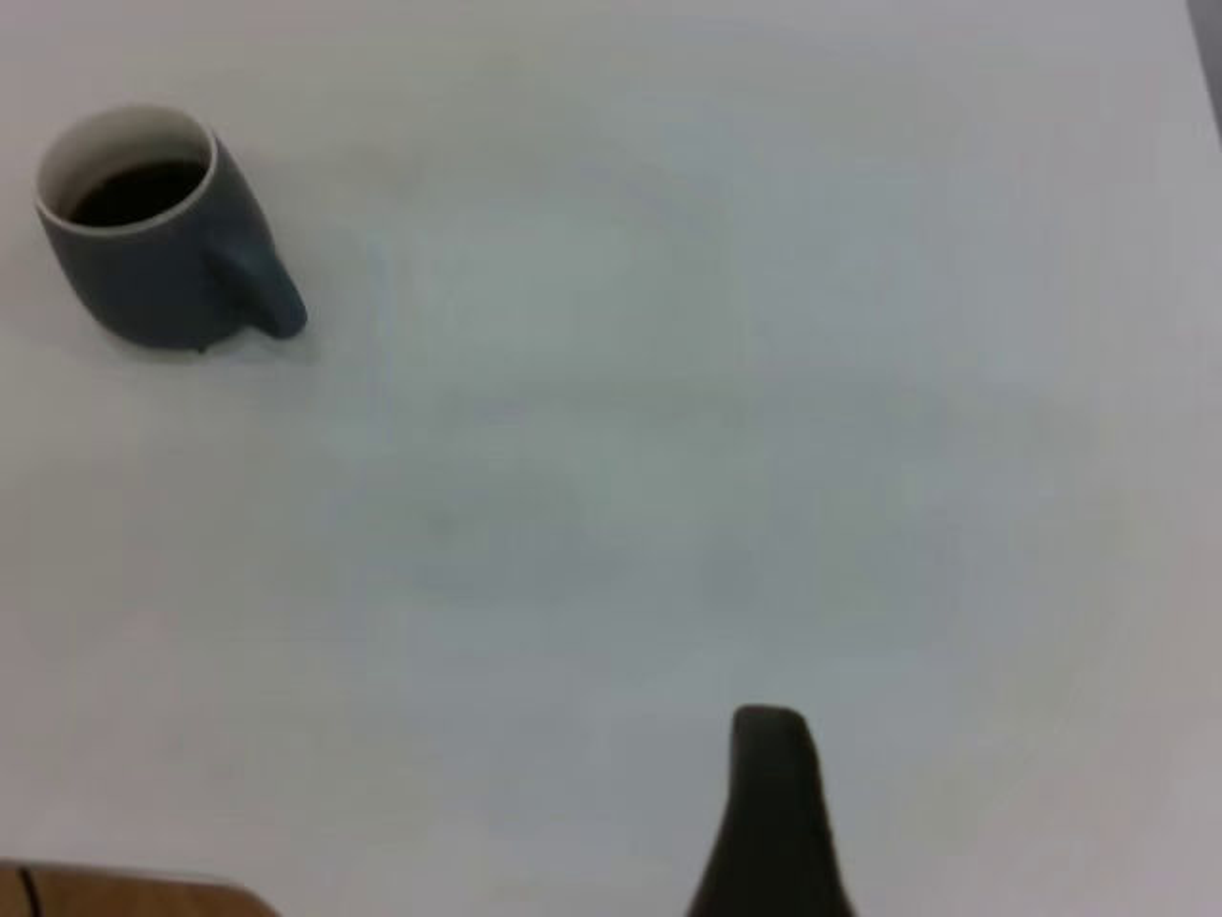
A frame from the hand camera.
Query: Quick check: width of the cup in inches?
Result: 3.6 inches
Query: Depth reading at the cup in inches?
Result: 20.1 inches
